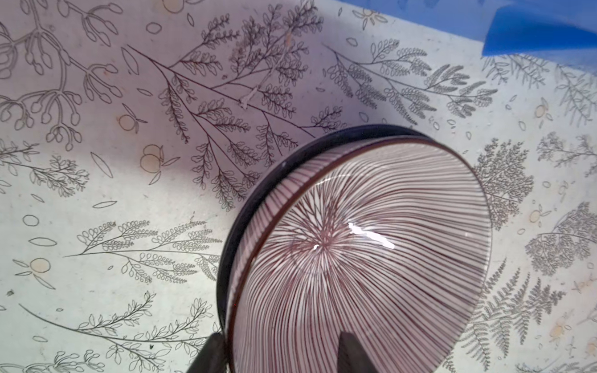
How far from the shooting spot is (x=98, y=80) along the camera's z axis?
12.8 cm

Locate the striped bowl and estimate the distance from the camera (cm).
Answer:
[355, 268], 15.2 cm

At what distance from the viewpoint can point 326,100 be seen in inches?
6.27

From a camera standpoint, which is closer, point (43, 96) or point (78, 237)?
point (43, 96)

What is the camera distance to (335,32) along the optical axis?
150mm

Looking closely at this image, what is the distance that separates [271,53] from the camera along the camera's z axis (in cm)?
14.4

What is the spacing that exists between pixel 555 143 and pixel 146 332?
0.285 m

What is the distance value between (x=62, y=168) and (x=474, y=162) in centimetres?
23.2

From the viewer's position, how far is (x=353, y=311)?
0.151m

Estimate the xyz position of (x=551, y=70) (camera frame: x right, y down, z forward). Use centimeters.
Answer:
(15.6, -6.8, 19.2)

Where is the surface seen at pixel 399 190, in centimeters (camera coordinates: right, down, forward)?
(4.4, 0.2, 13.3)

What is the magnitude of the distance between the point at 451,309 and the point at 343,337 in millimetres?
76

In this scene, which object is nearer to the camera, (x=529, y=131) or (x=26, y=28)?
(x=26, y=28)

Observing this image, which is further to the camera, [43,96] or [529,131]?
[529,131]

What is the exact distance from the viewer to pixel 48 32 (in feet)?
0.388

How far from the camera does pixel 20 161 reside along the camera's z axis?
0.423 feet

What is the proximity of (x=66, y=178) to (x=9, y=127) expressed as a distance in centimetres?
2.9

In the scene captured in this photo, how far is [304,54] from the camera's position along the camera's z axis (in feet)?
0.489
